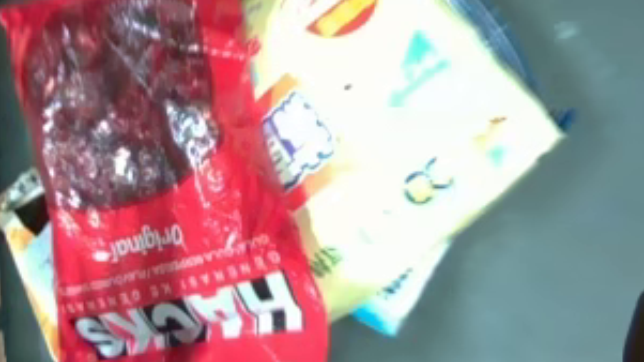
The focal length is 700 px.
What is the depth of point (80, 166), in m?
0.241
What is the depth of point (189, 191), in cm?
23.3
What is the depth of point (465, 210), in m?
0.242
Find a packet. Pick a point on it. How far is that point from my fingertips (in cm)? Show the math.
Where the fingertips would meet: at (274, 329), depth ≈ 9.5 cm
Packet: at (191, 326), depth ≈ 23.3 cm
Ahead = object depth - fingertip depth = 23.3 - 9.5 = 13.8 cm
Right of the fingertips ≈ -2.9 cm
Down from the fingertips ≈ 4.8 cm
Straight-line distance = √(ahead² + right² + down²) = √(13.8² + (-2.9)² + 4.8²) = 14.9 cm
